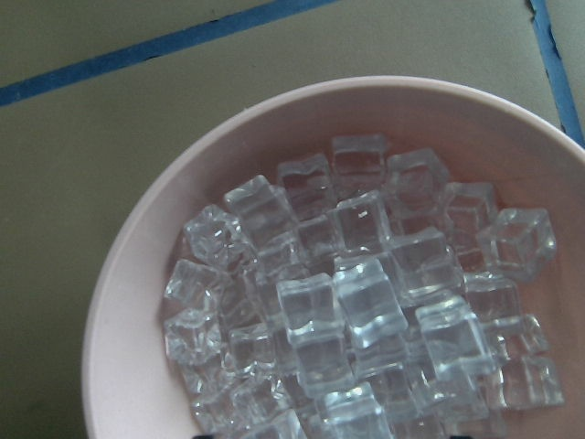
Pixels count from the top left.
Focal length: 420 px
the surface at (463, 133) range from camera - 6 in
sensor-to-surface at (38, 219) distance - 9 in
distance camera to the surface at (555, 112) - 9 in
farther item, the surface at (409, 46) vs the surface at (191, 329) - the surface at (409, 46)
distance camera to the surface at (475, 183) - 7 in
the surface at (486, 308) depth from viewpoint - 7 in
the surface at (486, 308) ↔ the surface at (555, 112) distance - 5 in
